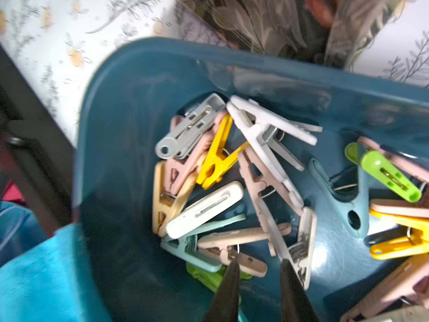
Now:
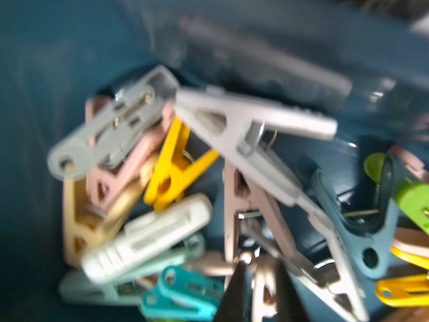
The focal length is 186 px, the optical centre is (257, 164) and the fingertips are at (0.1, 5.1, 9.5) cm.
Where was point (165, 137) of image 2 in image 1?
[213, 137]
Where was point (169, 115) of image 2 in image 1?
[218, 122]
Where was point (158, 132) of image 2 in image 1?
[211, 134]
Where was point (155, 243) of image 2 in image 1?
[207, 212]
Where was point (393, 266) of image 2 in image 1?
[383, 231]
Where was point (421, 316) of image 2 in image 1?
[409, 270]
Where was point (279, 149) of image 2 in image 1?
[286, 143]
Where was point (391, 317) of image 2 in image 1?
[387, 277]
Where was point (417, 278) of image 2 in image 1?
[402, 239]
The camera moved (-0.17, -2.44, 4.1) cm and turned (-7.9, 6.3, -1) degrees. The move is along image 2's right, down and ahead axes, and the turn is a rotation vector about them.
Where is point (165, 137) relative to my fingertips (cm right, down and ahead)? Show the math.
In image 1: (213, 137)
Lens distortion: small
Without the rotation = (213, 137) rotated by (7.9, -6.3, 1) degrees = (190, 108)
Disparity in y = 108 − 137 = -29 px
Pixels from centre = 108 − 164 = -56 px
Depth = (focal length × move down − pixels from centre × move ahead) ÷ disparity = (186 × (-2.44) − (-56) × 4.1) ÷ (-29) = (-453.84 − (-229.6)) ÷ (-29) = -224.24 ÷ (-29) = 7.7 cm
Right of the camera = (x − centre x) × depth ÷ focal length = (165 − 257) × 7.7 ÷ 186 = -3.8 cm
Down from the camera = (y − centre y) × depth ÷ focal length = (137 − 164) × 7.7 ÷ 186 = -1.1 cm
Offset = (right, down, depth) − fingertips = (-3.8, -1.1, 7.7) − (0.1, 5.1, 9.5) = (-3.9, -6.2, -1.8) cm
Would closing now pinch that exact spot? no
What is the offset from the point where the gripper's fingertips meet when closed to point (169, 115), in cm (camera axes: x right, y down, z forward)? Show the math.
In image 1: (218, 122)
Lens distortion: small
Without the rotation = (218, 122) rotated by (7.9, -6.3, 1) degrees = (195, 91)
Disparity in x = 195 − 169 = 26 px
Pixels from centre = 195 − 257 = -62 px
Depth = (focal length × move right − pixels from centre × move ahead) ÷ disparity = (186 × (-0.17) − (-62) × 4.1) ÷ 26 = (-31.62 − (-254.2)) ÷ 26 = 222.58 ÷ 26 = 8.6 cm
Right of the camera ≈ -4.1 cm
Down from the camera ≈ -2.1 cm
Offset = (right, down, depth) − fingertips = (-4.1, -2.1, 8.6) − (0.1, 5.1, 9.5) = (-4.2, -7.2, -0.9) cm
Would closing now pinch that exact spot? no
